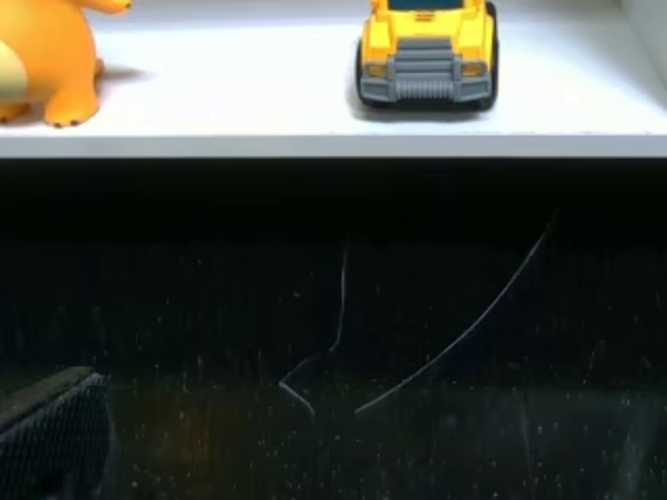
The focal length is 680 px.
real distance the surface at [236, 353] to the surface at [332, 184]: 15 cm
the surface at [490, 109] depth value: 30 cm
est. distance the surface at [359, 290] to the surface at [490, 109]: 12 cm
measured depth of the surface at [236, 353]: 33 cm
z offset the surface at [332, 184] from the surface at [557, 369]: 15 cm
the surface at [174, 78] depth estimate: 36 cm
